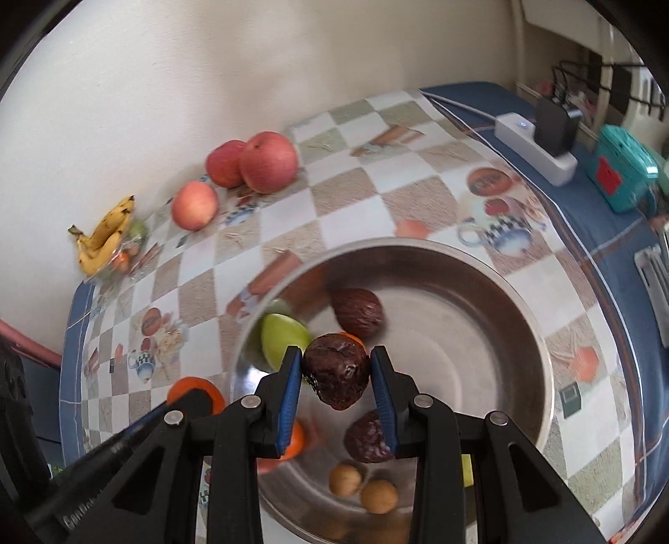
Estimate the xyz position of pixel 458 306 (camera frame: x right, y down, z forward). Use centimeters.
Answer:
(9.2, 1.4, 17.5)

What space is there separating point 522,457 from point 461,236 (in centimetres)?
18.6

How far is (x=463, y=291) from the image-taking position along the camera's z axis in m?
0.170

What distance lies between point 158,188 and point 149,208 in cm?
5.4

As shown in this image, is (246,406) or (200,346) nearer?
(246,406)

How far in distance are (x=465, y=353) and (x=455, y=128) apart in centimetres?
28.9

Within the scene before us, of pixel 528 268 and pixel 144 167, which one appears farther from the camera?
pixel 144 167

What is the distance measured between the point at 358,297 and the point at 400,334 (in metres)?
0.044

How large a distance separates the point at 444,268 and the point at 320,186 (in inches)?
6.77

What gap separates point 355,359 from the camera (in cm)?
11.2

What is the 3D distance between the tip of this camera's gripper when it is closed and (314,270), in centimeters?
8.6

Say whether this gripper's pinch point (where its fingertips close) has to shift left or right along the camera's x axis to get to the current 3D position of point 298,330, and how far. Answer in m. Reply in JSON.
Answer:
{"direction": "left", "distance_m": 0.026}

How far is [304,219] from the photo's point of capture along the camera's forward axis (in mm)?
257

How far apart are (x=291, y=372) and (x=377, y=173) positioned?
227 mm

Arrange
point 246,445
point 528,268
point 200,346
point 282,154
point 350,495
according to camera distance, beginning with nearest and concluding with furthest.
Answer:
point 246,445 → point 350,495 → point 528,268 → point 200,346 → point 282,154

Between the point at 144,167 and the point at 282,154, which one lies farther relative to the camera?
the point at 144,167

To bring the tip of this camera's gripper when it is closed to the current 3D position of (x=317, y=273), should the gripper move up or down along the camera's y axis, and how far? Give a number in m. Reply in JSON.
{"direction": "up", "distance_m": 0.047}

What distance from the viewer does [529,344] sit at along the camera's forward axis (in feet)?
0.416

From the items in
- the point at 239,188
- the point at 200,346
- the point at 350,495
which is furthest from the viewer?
the point at 239,188

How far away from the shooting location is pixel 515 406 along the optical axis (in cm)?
12.7

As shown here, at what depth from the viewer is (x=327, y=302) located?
210mm

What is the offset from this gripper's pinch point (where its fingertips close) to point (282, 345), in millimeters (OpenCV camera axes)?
(-37, 4, 44)

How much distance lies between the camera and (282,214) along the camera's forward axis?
0.275 metres

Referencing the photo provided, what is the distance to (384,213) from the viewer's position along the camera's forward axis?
0.749 feet

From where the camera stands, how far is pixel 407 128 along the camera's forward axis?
0.291 meters

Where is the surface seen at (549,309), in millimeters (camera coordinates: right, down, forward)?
(173, 18, 151)

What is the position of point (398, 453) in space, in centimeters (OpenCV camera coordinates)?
(2.0, 5.1, 6.5)
